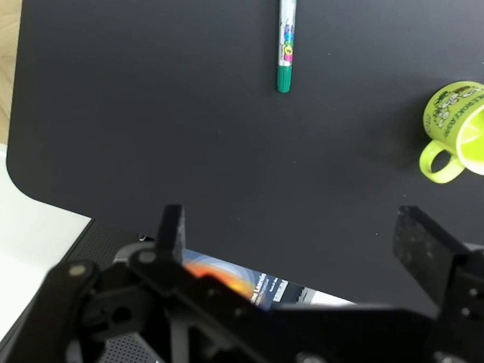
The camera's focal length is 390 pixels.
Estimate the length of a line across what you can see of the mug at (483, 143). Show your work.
Real size: about 9.9 cm
Edge pixels: (483, 85), (483, 175)
Size in the image = 175 - 85 = 90 px
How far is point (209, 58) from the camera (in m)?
0.50
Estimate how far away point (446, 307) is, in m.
0.09
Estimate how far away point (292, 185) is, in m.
0.56
